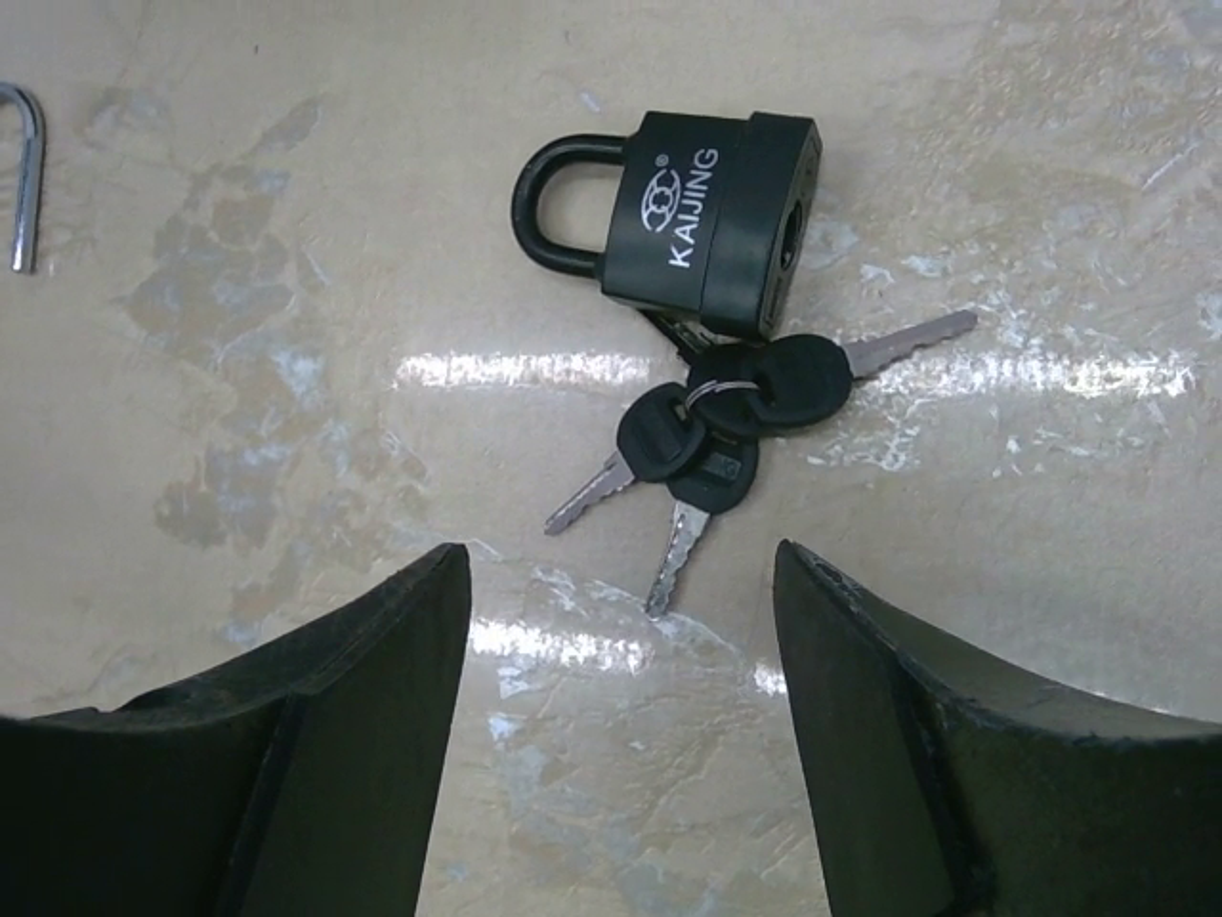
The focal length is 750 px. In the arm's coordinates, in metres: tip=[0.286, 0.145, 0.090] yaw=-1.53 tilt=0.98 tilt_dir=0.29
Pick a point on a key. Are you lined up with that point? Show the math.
Key: pixel (707, 491)
Where the gripper would land, going straight down: (713, 545)
Error right in the picture ~ 0.001 m
Error up in the picture ~ 0.015 m
Picture right, in the arm's axes = (cos(yaw), sin(yaw)) = (cos(-1.53), sin(-1.53)) = (0.041, -0.999)
Picture up, in the arm's axes = (-sin(yaw), cos(yaw)) = (0.999, 0.041)
Move = error right * picture right + error up * picture up = 0.001 * (0.041, -0.999) + 0.015 * (0.999, 0.041) = (0.015, 0.000) m
New position = tip + move = (0.286, 0.145) + (0.015, 0.000) = (0.301, 0.145) m
Distance to move = sqrt(0.015**2 + 0.000**2) = 0.015 m
Lined up (within 0.02 m)? 0.015 < 0.02, so yes
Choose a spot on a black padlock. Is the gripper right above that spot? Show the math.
Black padlock: pixel (715, 195)
Where the gripper would land, going straight down: (713, 545)
Error right in the picture ~ 0.010 m
Error up in the picture ~ 0.091 m
Picture right, in the arm's axes = (cos(yaw), sin(yaw)) = (cos(-1.53), sin(-1.53)) = (0.041, -0.999)
Picture up, in the arm's axes = (-sin(yaw), cos(yaw)) = (0.999, 0.041)
Move = error right * picture right + error up * picture up = 0.010 * (0.041, -0.999) + 0.091 * (0.999, 0.041) = (0.091, -0.006) m
New position = tip + move = (0.286, 0.145) + (0.091, -0.006) = (0.377, 0.139) m
Distance to move = sqrt(0.091**2 + (-0.006)**2) = 0.091 m
Lined up (within 0.02 m)? 0.091 >= 0.02, so no
